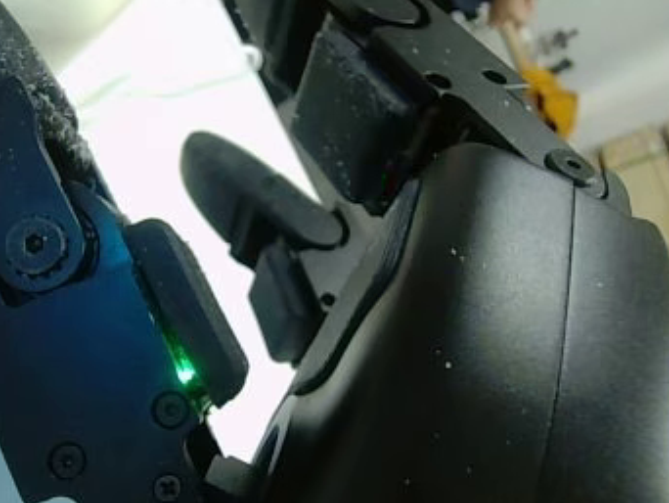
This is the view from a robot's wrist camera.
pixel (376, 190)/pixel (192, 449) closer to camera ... Pixel (192, 449)
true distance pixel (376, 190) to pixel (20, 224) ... 2.2 in
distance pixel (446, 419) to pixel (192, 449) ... 1.3 in
